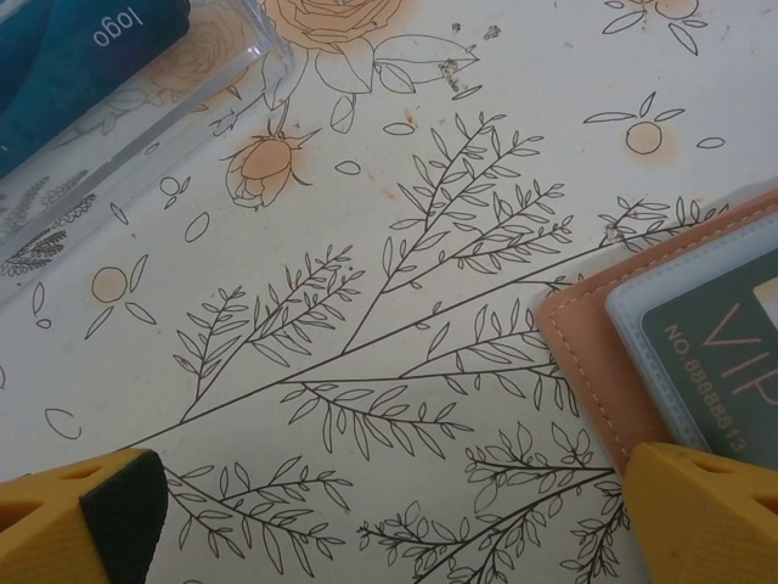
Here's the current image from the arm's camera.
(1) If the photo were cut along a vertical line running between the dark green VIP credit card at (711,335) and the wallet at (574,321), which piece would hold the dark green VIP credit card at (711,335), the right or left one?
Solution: right
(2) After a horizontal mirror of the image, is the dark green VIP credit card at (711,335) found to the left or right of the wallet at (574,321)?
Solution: left
